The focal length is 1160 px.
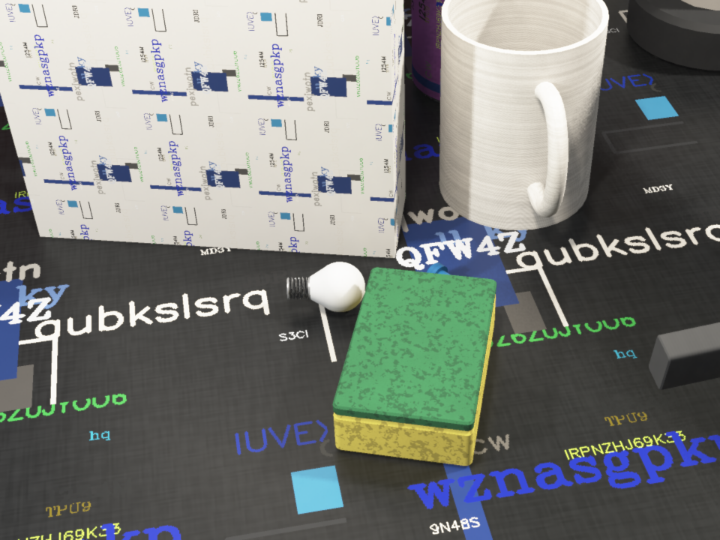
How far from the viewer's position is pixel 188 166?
61.6 centimetres

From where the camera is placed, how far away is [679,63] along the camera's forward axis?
0.77m

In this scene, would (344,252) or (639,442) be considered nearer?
(639,442)

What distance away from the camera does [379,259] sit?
25.15 inches

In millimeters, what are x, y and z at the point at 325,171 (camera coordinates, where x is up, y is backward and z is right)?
(51, -606, -18)

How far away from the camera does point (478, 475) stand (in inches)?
20.59

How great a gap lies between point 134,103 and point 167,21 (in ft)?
0.18

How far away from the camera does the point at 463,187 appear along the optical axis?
0.65 m

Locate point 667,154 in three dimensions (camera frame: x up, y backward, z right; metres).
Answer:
(0.070, -0.705, 0.186)

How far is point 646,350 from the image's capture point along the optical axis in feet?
1.90

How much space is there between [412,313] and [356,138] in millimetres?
97

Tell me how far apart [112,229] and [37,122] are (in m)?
0.08

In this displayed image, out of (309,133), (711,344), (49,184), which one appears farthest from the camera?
(49,184)

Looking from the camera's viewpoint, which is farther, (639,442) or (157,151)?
(157,151)

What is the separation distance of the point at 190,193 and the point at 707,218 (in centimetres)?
28.9

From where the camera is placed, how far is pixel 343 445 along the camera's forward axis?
532mm

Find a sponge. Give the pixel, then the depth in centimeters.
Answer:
(416, 367), 53.3 centimeters

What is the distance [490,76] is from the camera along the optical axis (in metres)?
0.59
